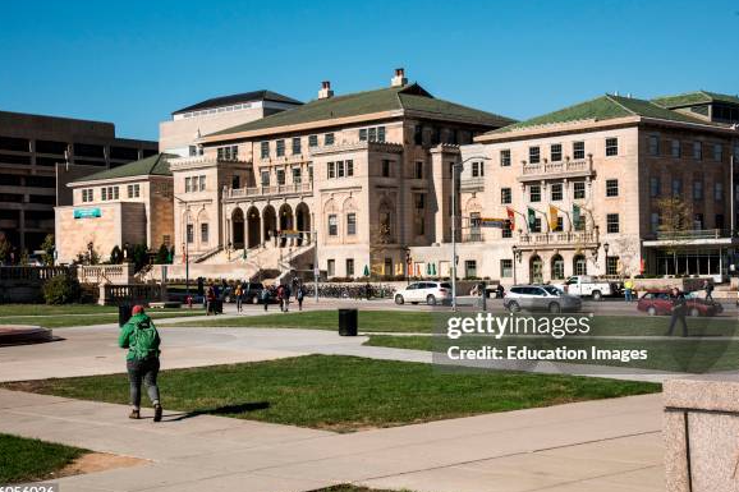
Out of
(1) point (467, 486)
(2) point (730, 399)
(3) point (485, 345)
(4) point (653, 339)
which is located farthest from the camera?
(4) point (653, 339)

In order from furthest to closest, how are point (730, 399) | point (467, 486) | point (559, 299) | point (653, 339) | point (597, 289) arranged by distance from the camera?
point (597, 289) > point (559, 299) > point (653, 339) > point (467, 486) > point (730, 399)

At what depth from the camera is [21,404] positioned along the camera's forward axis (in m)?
22.3

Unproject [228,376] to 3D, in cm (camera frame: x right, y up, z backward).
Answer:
(-332, -306, -2694)

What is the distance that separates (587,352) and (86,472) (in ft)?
48.6

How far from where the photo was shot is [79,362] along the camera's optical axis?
31470 millimetres

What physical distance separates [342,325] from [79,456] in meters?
24.4

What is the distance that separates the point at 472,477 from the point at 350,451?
266 cm

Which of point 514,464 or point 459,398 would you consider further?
point 459,398

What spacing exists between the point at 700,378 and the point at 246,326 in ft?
127

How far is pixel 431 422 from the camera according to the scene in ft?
63.4

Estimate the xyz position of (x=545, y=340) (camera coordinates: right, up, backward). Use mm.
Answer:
(3958, -2130, -25865)

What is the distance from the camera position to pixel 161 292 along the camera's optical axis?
78.1m

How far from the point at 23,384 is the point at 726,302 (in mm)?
42006

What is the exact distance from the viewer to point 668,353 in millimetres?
29325

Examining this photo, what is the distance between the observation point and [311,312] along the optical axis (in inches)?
2394

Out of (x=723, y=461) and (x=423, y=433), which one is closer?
(x=723, y=461)

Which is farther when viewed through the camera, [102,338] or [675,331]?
[102,338]

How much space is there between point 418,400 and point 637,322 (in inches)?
696

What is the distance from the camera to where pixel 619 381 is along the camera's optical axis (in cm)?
2483

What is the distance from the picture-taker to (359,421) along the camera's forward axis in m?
19.5

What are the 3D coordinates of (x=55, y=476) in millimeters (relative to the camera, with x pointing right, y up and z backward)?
(-4125, -3025, -15050)

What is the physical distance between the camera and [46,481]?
1469 centimetres
